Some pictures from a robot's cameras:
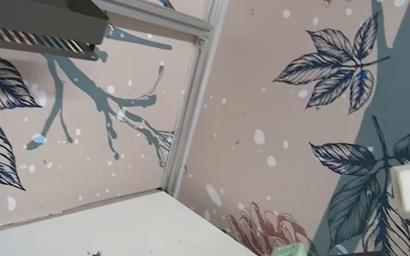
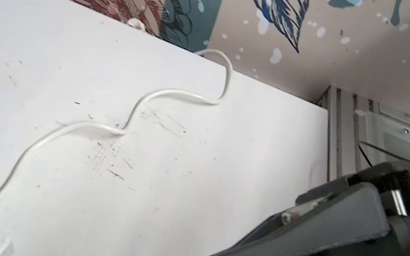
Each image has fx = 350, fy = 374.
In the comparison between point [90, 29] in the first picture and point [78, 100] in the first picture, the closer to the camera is point [90, 29] in the first picture.
